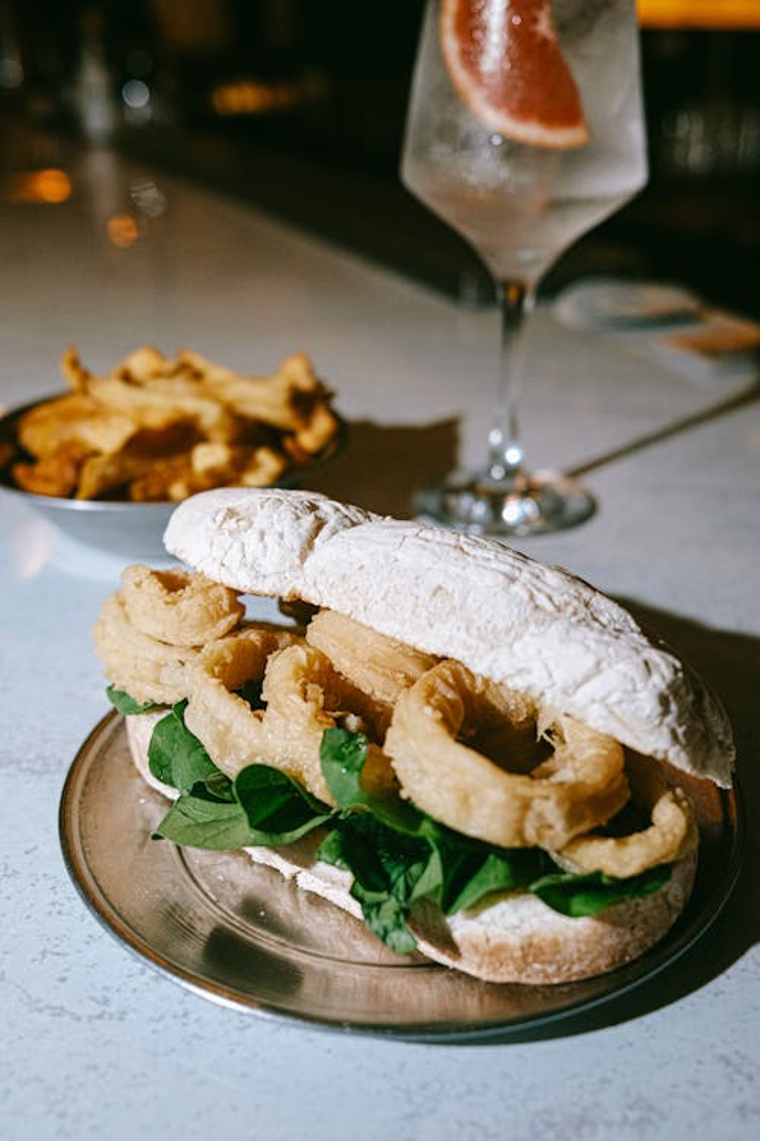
The camera depth at the top half of bun located at (465, 612) is 527 millimeters.
The metal plate located at (307, 933) lies at roughly 520 millimeters from the camera.
Taking depth into account, the battered onion ring located at (491, 785) and the top half of bun located at (465, 612) are 64 millimeters apart.
The z-distance from the camera to the sandwich is 503 millimeters.
The battered onion ring located at (491, 785) is at a depth of 487 millimeters.
Relative to the camera, the spot at (181, 769) sits at a depth of 555 millimeters.
From the lens, the spot at (377, 610) is about 535 millimeters away.
